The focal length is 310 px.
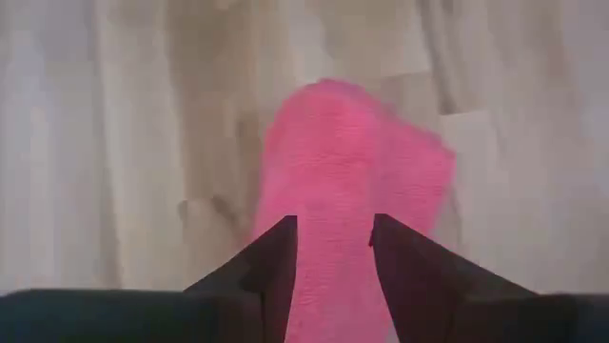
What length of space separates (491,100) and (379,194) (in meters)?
0.116

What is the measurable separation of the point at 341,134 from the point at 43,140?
0.209 metres

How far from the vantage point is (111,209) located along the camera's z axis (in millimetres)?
204

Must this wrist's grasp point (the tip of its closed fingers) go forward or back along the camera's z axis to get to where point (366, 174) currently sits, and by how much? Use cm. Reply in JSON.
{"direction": "forward", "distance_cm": 3.4}

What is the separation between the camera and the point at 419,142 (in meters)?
0.156

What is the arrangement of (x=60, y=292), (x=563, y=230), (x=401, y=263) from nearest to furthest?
(x=60, y=292)
(x=401, y=263)
(x=563, y=230)

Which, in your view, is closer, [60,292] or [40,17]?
[60,292]

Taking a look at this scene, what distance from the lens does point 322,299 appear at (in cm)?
13.8

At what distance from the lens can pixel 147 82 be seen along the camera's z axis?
212mm

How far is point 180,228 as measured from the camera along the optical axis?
201mm

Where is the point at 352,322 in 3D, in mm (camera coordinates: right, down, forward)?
(22, 72, 147)

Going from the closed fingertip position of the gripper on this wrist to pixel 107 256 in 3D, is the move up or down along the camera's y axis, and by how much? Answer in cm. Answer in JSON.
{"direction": "down", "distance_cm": 3.7}

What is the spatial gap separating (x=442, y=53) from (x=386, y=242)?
164mm

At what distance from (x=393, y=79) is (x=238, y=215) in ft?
0.444

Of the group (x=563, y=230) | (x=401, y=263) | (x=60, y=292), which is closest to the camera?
(x=60, y=292)

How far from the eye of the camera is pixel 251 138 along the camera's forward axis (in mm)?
204

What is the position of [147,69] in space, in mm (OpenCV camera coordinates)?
(-110, -72, 213)

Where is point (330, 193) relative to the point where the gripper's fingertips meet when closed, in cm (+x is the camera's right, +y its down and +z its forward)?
(0.1, -0.9, 3.1)

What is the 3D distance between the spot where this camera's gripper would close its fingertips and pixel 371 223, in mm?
40

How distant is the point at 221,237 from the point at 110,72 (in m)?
0.139

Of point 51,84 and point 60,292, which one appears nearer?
point 60,292

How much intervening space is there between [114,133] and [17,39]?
0.103m

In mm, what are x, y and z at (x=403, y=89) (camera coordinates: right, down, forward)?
(64, -55, 203)

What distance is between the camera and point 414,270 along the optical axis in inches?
2.94

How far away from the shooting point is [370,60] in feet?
0.675

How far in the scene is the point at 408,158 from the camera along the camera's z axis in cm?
15.3
